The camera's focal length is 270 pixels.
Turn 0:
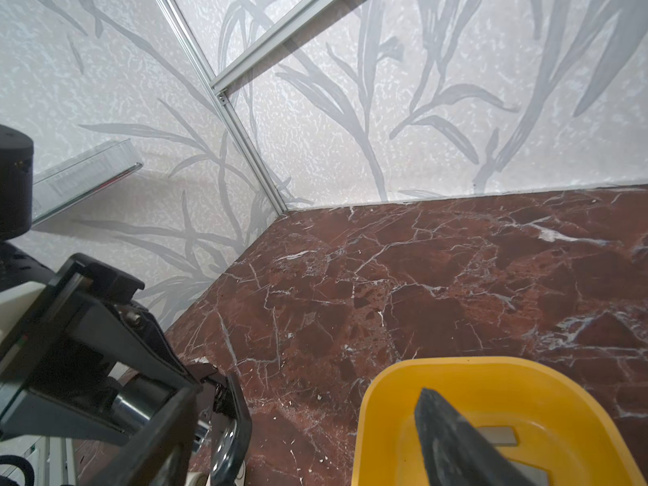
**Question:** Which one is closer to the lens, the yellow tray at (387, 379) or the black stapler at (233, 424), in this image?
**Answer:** the black stapler

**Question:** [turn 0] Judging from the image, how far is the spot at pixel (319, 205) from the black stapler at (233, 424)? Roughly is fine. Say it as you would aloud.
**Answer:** seventy-two centimetres

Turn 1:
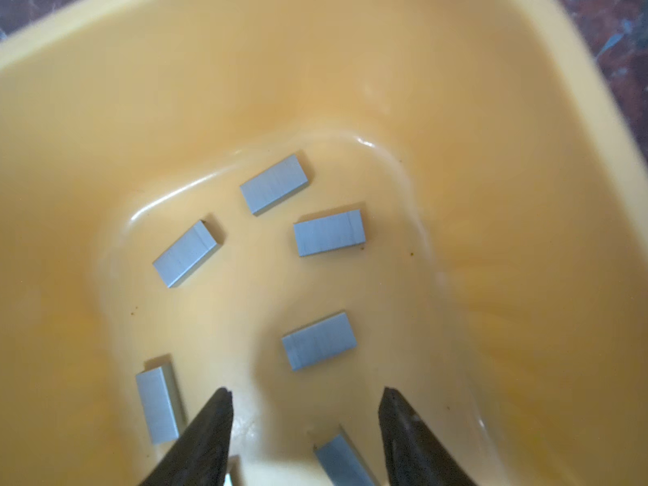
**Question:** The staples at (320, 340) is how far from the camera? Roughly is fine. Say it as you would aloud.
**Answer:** eleven centimetres

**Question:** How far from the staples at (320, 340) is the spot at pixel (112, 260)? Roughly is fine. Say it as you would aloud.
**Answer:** ten centimetres

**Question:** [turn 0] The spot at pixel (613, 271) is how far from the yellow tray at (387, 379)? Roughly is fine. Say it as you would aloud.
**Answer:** twenty-seven centimetres

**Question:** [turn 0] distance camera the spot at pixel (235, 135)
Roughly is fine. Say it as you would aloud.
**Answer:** eighty-two centimetres

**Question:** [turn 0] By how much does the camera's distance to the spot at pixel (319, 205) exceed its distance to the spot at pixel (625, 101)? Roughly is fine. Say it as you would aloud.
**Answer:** forty-six centimetres

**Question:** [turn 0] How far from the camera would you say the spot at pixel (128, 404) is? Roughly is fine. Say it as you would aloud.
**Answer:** fourteen centimetres

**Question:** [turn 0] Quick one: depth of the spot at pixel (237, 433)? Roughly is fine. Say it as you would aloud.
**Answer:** fifteen centimetres

